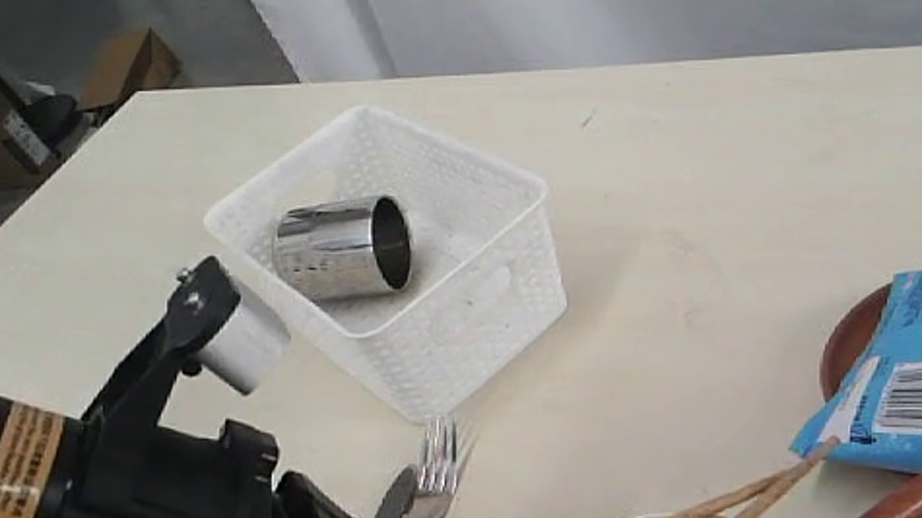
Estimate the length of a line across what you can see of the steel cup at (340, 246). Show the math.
Real size: about 6.4 cm
Endpoints: (333, 204), (349, 300)
Size in the image = sqrt((349 - 333)^2 + (300 - 204)^2) = 97 px
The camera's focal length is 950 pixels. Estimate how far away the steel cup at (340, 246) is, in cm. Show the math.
Distance from the camera = focal length * real size / size in the image = 950 * 6.4 / 97 = 62.7 cm
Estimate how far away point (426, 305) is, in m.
0.499
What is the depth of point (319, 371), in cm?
63.7
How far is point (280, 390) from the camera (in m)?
0.637
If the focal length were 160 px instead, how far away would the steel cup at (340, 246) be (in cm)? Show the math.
Distance from the camera = focal length * real size / size in the image = 160 * 6.4 / 97 = 10.6 cm
